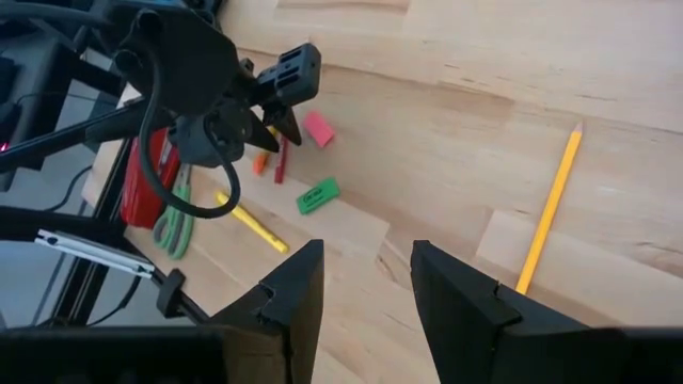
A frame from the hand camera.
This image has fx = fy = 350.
How far away along the pointing direction is the loose pencil seen at (548,208) from the gripper fingertips, in inches? Tell me briefly. -> The loose pencil seen at (548,208) is 5.7 inches ahead.
What lateral offset separates the loose pencil seen at (548,208) from the gripper's fingertips, in inches? Tell me briefly. -> Roughly 5.8 inches to the right.
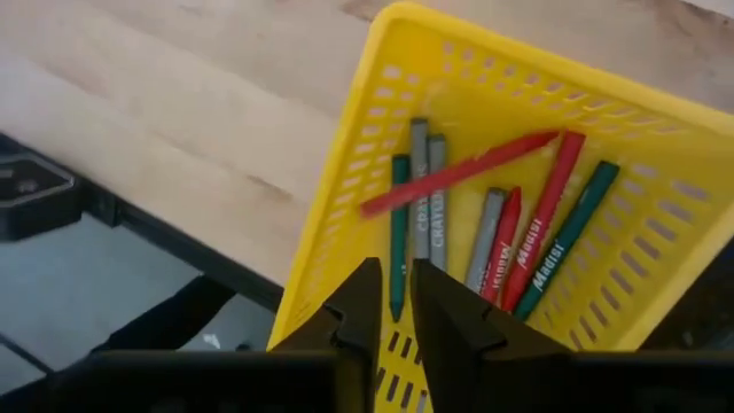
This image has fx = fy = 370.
How far away along the pointing direction is the yellow bin seen at (677,218) from the gripper fingertips, in inches? Tell me briefly. -> The yellow bin seen at (677,218) is 0.4 inches ahead.
What lateral offset separates the yellow bin seen at (677,218) from the gripper's fingertips, in inches? Tell me briefly. -> Roughly 3.4 inches to the right.
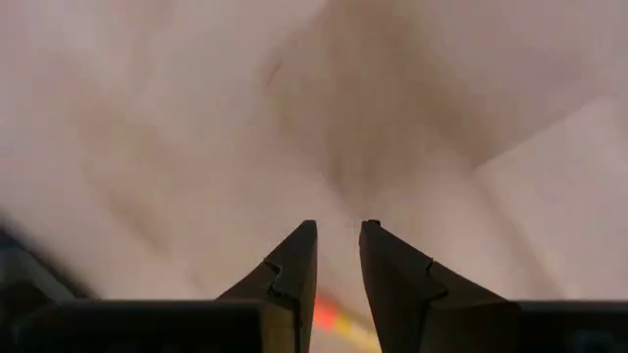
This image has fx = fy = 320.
How far away along the pointing direction is the pencil seen at (332,317) from the gripper fingertips, in inches? Tell me briefly. -> The pencil seen at (332,317) is 1.0 inches ahead.
